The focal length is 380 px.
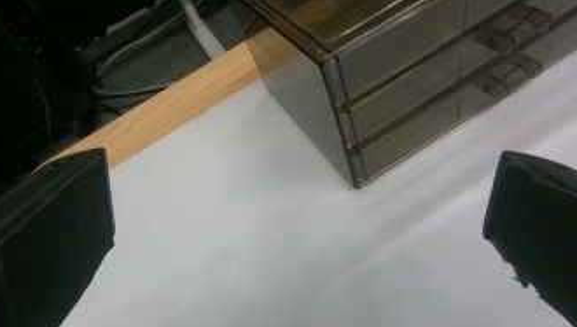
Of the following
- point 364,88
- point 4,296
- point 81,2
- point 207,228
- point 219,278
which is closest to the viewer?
point 4,296

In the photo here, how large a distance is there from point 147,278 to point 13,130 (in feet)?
3.761

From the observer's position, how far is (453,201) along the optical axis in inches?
8.82

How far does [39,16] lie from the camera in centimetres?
115.6

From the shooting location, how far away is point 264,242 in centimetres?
24.2

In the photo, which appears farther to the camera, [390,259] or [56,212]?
[390,259]

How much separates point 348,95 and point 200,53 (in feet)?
4.841

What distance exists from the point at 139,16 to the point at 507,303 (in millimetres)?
2088

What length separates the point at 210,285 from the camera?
0.234 metres

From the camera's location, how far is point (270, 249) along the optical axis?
23.8cm

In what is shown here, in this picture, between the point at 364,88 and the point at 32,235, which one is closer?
the point at 32,235

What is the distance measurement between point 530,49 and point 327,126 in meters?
0.137

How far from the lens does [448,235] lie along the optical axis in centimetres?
21.4

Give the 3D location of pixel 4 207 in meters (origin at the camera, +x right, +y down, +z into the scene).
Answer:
(-0.049, 0.008, 0.062)

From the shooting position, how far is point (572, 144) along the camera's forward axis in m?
0.225

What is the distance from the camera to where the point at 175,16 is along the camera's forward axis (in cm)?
178.9

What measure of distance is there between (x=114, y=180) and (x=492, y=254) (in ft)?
0.907

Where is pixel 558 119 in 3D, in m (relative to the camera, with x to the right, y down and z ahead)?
(0.161, -0.026, 0.236)

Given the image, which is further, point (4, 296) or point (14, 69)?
point (14, 69)

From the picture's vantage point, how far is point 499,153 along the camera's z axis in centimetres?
23.4

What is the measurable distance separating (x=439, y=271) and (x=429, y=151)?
0.257 feet

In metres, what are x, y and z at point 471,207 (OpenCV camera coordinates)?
(0.102, 0.024, 0.220)

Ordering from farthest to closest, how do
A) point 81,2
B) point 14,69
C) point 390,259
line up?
point 81,2 → point 14,69 → point 390,259
